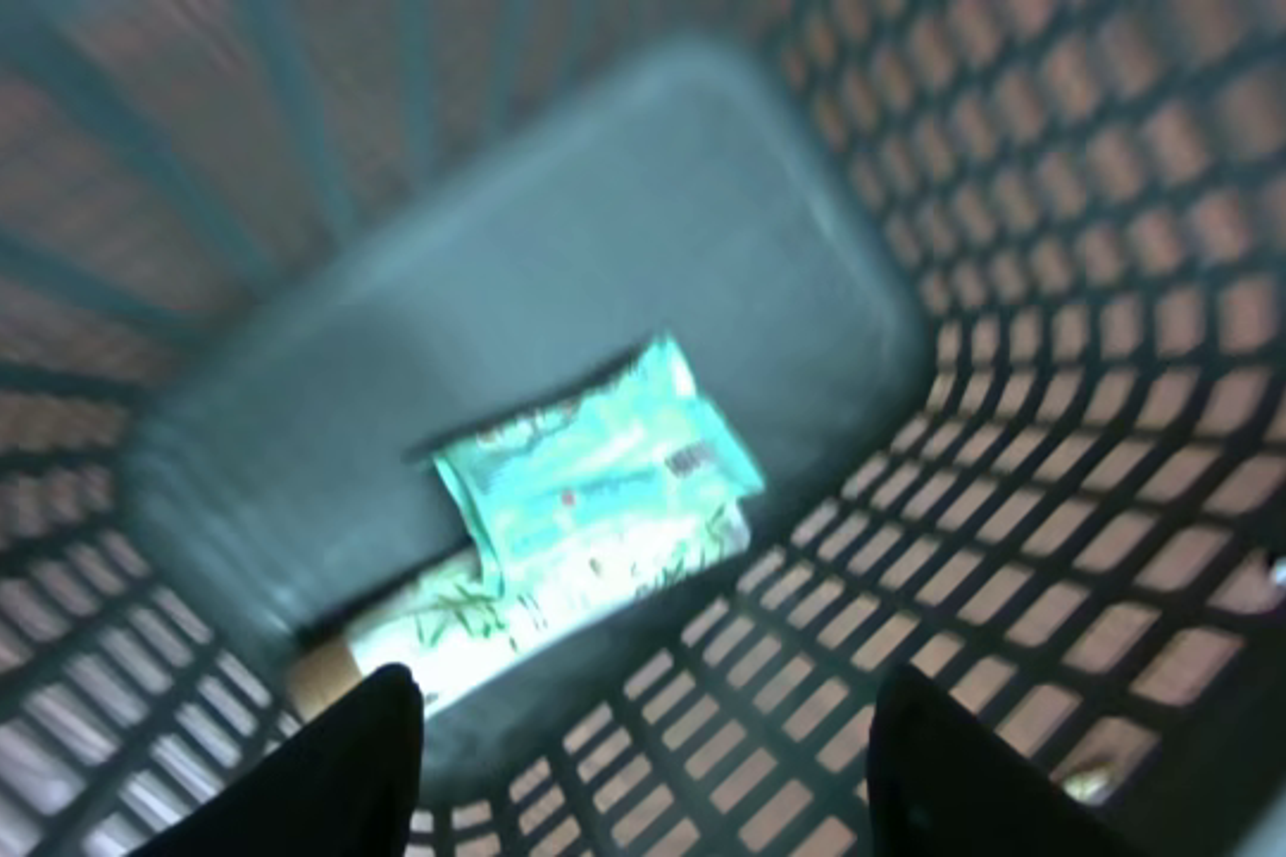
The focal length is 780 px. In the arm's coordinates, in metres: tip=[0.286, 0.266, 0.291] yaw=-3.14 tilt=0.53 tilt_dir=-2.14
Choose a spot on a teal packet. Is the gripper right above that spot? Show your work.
Teal packet: pixel (625, 455)
Where the gripper would land: (455, 496)
Error right in the picture ≈ 0.075 m
Error up in the picture ≈ 0.018 m
Picture right, in the arm's axes = (cos(yaw), sin(yaw)) = (cos(-3.14), sin(-3.14)) = (-1.000, -0.002)
Picture up, in the arm's axes = (-sin(yaw), cos(yaw)) = (0.002, -1.000)
Move = error right * picture right + error up * picture up = 0.075 * (-1.000, -0.002) + 0.018 * (0.002, -1.000) = (-0.075, -0.018) m
Target = tip + move = (0.286, 0.266) + (-0.075, -0.018) = (0.211, 0.248) m
Distance to move = sqrt((-0.075)^2 + (-0.018)^2) = 0.077 m
Lined up (within 0.02 m)? 0.077 >= 0.02, so no
